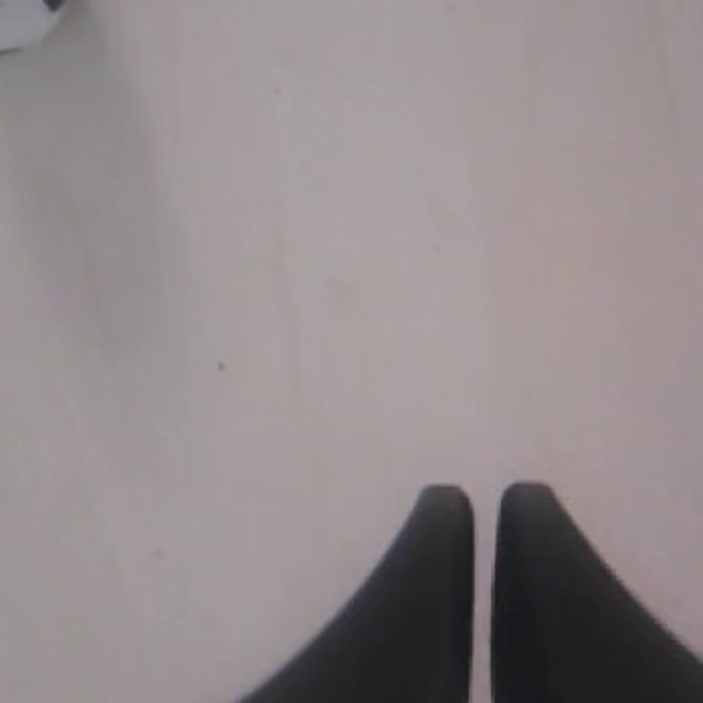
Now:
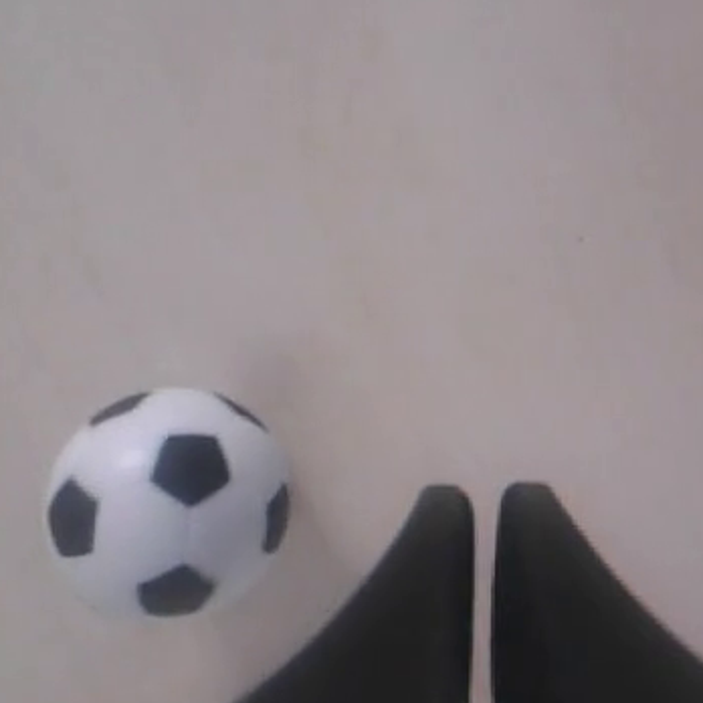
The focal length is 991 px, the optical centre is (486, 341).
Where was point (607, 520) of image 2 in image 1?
[343, 71]
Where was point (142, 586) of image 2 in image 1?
out of view
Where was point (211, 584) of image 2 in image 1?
out of view
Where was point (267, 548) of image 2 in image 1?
[44, 3]
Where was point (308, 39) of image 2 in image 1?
out of view
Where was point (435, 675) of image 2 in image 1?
on the gripper
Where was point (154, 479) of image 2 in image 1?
out of view
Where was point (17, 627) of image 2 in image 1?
out of view
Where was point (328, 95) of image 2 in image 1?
out of view
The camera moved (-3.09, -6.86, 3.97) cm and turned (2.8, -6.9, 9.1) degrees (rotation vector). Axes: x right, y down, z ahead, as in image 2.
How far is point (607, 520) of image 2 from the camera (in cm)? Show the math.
In image 1: (343, 71)
Lens distortion: small
Without the rotation = (343, 71) rotated by (-2.8, 6.9, -9.1) degrees = (428, 141)
Parallax in y = 141 - 520 = -379 px
Pixels from centre = 141 - 341 = -200 px
Depth = (focal length · move down - pixels from centre · move ahead) / parallax = (991 · (-6.86) - (-200) · 3.97) / (-379) = (-6798.26 - (-794)) / (-379) = -6004.26 / (-379) = 15.8 cm
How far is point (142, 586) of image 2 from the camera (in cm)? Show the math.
In image 1: out of view, so can't triangulate
Estimated depth ≈ 13.5 cm
